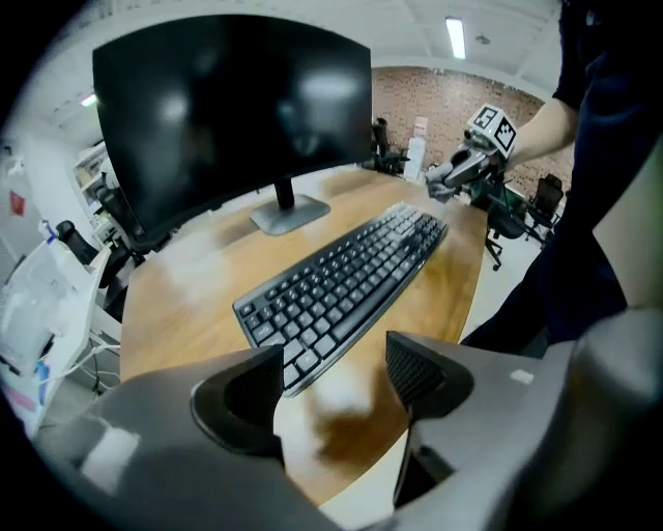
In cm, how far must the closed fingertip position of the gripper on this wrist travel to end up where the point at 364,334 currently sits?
8.7

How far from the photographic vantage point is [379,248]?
0.865 feet

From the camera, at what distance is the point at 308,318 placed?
0.179m

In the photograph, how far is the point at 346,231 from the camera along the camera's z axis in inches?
13.15

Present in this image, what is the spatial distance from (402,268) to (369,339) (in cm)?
12.1

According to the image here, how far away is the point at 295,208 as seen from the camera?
0.395 m

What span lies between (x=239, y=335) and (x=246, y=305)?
4.3cm

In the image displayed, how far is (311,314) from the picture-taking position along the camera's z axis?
0.185m

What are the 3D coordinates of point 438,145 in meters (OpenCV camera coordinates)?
(2.249, -2.494, 2.532)

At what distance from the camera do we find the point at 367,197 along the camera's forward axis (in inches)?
18.23

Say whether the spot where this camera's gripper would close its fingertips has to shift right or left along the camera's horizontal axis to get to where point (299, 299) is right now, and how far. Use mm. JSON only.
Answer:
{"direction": "left", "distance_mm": 53}

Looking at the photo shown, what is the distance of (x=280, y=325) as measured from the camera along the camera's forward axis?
0.172 metres

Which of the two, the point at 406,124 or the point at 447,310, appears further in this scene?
the point at 406,124

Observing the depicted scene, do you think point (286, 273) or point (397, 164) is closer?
point (286, 273)

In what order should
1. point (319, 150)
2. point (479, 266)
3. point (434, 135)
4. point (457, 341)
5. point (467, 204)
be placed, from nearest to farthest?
point (457, 341) < point (479, 266) < point (319, 150) < point (467, 204) < point (434, 135)

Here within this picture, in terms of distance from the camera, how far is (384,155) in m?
2.439

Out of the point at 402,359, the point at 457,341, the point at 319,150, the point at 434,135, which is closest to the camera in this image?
the point at 402,359

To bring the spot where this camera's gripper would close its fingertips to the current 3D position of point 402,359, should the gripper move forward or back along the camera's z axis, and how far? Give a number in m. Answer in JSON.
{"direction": "back", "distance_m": 0.039}

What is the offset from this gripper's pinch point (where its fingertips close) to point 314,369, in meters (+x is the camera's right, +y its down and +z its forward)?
(-0.029, 0.060, 0.034)

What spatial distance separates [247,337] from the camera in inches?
6.33

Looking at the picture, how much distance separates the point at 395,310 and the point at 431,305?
59 millimetres

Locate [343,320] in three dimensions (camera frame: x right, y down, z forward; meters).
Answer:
(0.011, 0.071, 0.179)

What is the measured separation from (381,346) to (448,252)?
0.242 m

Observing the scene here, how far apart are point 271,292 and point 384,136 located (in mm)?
3236

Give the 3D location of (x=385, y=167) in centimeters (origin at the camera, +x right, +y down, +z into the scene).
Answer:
(104.4, -190.1, 280.3)

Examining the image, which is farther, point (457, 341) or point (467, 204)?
point (467, 204)

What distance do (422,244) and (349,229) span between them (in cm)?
15.3
